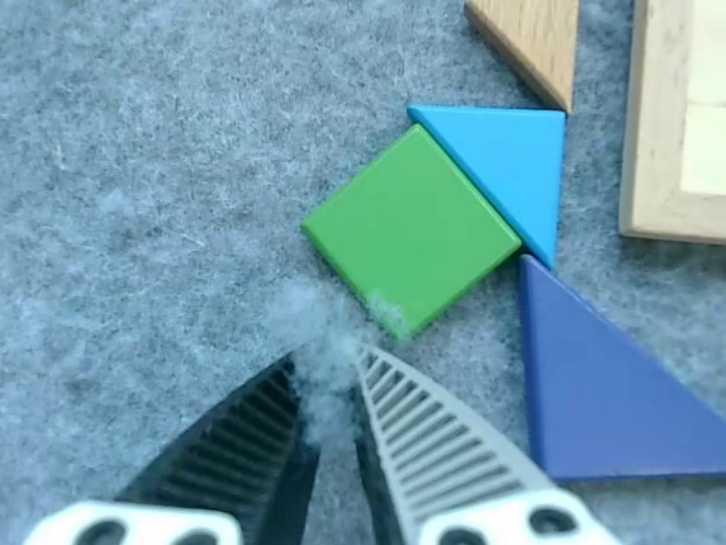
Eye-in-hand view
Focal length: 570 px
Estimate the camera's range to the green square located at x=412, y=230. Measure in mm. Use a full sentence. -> The range from the camera to the green square located at x=412, y=230 is 121 mm.
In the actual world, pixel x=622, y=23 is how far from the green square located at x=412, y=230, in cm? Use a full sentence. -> In the real scene, pixel x=622, y=23 and the green square located at x=412, y=230 are separated by 6.7 cm, point to point.
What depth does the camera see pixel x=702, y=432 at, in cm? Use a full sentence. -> Pixel x=702, y=432 has a depth from the camera of 11.3 cm.
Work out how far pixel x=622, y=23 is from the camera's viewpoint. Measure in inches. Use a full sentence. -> Pixel x=622, y=23 has a depth from the camera of 5.0 in.
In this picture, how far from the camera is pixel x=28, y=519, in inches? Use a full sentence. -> Measured from the camera, pixel x=28, y=519 is 5.3 in away.
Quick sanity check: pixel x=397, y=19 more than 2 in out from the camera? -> yes
